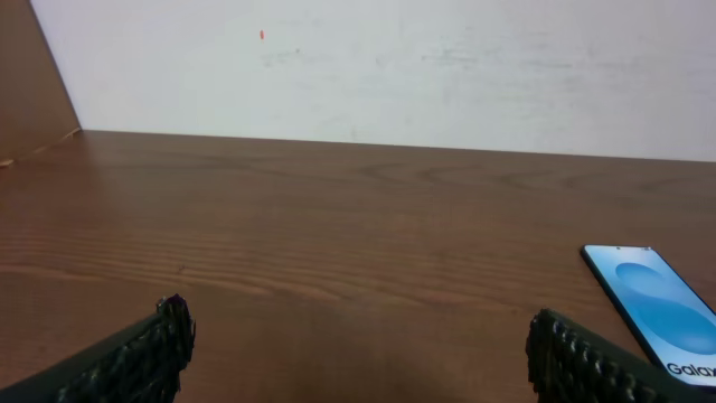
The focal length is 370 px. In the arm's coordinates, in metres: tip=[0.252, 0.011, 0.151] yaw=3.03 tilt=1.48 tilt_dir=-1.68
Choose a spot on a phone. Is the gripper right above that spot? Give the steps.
Phone: pixel (669, 318)
Going straight down, the gripper lands: below the picture
Error right in the picture ≈ 0.259 m
Error up in the picture ≈ 0.143 m
Picture right, in the arm's axes = (cos(yaw), sin(yaw)) = (cos(3.03), sin(3.03)) = (-0.994, 0.111)
Picture up, in the arm's axes = (-sin(yaw), cos(yaw)) = (-0.111, -0.994)
Move = error right · picture right + error up · picture up = 0.259 · (-0.994, 0.111) + 0.143 · (-0.111, -0.994) = (-0.273, -0.113) m
Target = tip + move = (0.252, 0.011) + (-0.273, -0.113) = (-0.021, -0.102) m
Distance to move = √((-0.273)² + (-0.113)²) = 0.295 m
Lined up (within 0.02 m)? 0.295 ≥ 0.02, so no
